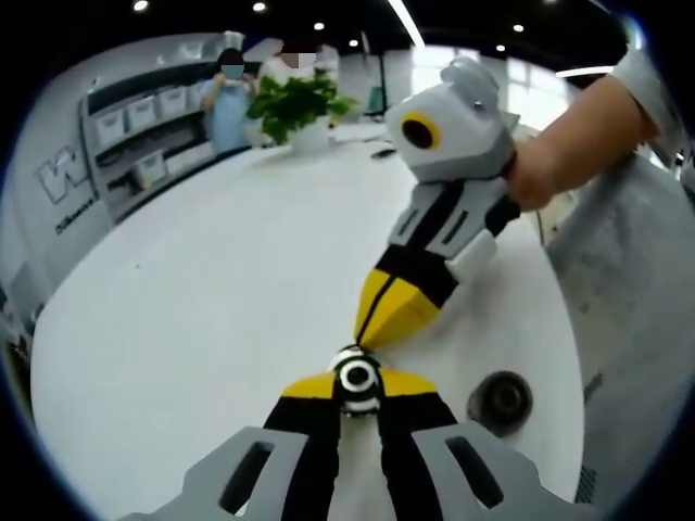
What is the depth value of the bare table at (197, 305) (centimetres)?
~19.7 centimetres
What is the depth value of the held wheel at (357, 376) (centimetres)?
~12.0 centimetres
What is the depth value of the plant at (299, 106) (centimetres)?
~56.5 centimetres
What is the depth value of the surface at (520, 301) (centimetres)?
~17.0 centimetres
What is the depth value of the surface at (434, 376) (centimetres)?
~13.3 centimetres
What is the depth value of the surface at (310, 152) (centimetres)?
~69.4 centimetres
